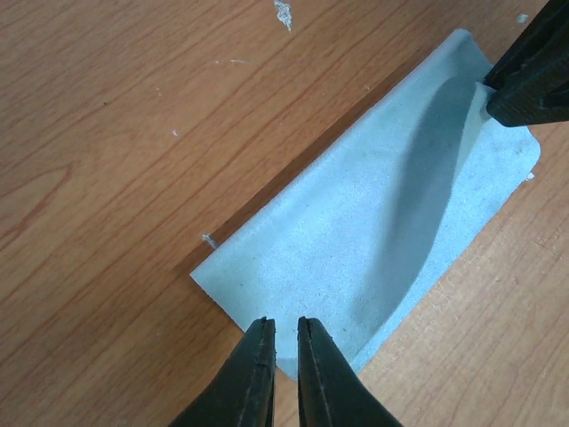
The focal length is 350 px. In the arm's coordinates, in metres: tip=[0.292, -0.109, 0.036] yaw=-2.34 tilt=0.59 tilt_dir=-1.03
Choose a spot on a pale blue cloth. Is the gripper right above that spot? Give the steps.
Pale blue cloth: at (347, 249)
Spot straight below the gripper: (273, 324)
Gap right in the picture ≈ 0.028 m
Gap up in the picture ≈ 0.026 m
Picture right, in the arm's axes = (cos(yaw), sin(yaw)) = (cos(-2.34), sin(-2.34)) = (-0.696, -0.718)
Picture up, in the arm's axes = (-sin(yaw), cos(yaw)) = (0.718, -0.696)
Move = gap right * picture right + gap up * picture up = 0.028 * (-0.696, -0.718) + 0.026 * (0.718, -0.696) = (-0.001, -0.038) m
Target = tip + move = (0.292, -0.109) + (-0.001, -0.038) = (0.291, -0.147) m
Distance to move = sqrt((-0.001)^2 + (-0.038)^2) = 0.038 m
Lined up (within 0.02 m)? 0.038 >= 0.02, so no
